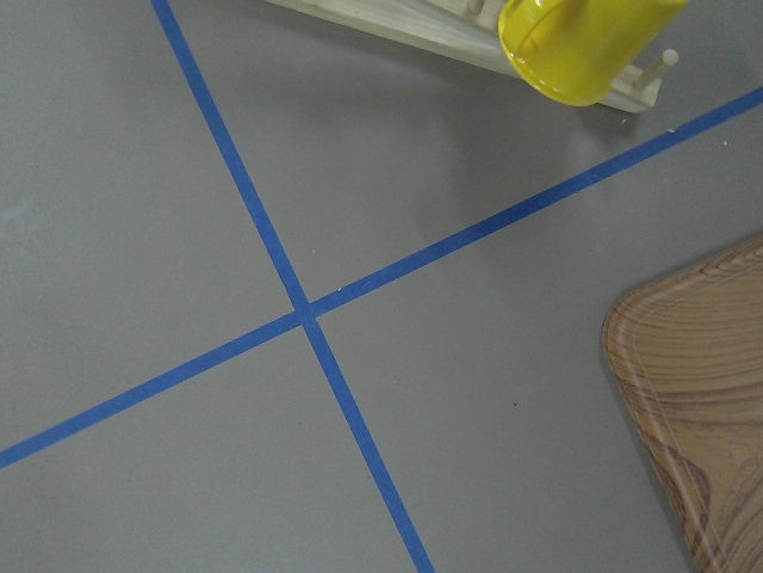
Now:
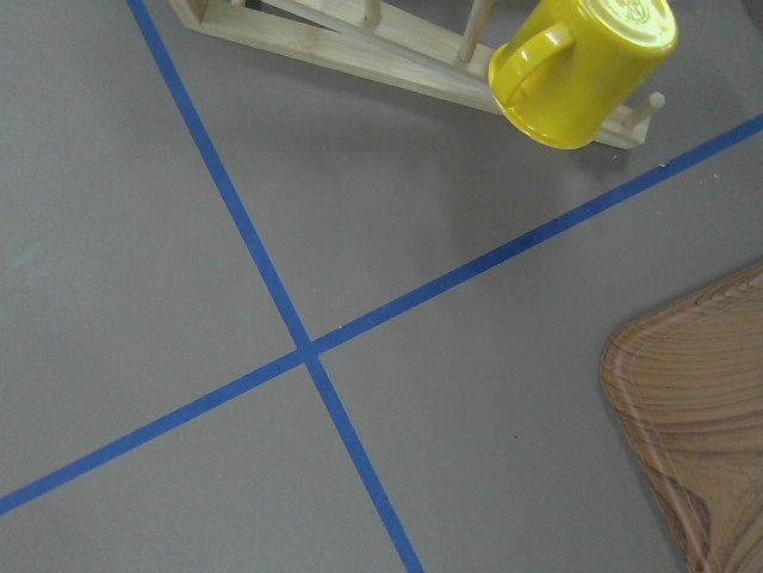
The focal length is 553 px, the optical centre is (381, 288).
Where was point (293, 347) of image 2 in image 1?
[291, 309]
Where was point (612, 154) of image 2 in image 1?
[620, 119]
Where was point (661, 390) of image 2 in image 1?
[664, 359]
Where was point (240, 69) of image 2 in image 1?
[241, 22]
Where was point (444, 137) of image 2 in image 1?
[450, 97]
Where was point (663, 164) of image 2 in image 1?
[672, 129]
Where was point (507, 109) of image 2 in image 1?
[516, 61]
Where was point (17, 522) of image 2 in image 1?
[4, 481]
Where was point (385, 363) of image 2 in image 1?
[385, 326]
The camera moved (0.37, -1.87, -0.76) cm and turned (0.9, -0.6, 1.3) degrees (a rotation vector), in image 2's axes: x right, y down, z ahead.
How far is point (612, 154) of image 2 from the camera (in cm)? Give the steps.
In image 1: (620, 119)
Lens distortion: small
Without the rotation = (620, 119) rotated by (-0.9, 0.6, -1.3) degrees = (622, 122)
Shift in y = 122 - 154 = -32 px
Pixels from centre = 122 - 288 = -166 px
Depth = (focal length * move down - pixels from centre * move ahead) / shift = (553 * (-1.87) - (-166) * (-0.76)) / (-32) = (-1034.11 - 126.16) / (-32) = -1160.27 / (-32) = 36.3 cm
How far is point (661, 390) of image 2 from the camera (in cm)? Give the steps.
In image 1: (664, 359)
Lens distortion: small
Without the rotation = (664, 359) rotated by (-0.9, 0.6, -1.3) degrees = (674, 362)
Shift in y = 362 - 390 = -28 px
Pixels from centre = 362 - 288 = 74 px
Depth = (focal length * move down - pixels from centre * move ahead) / shift = (553 * (-1.87) - 74 * (-0.76)) / (-28) = (-1034.11 - (-56.24)) / (-28) = -977.87 / (-28) = 34.9 cm
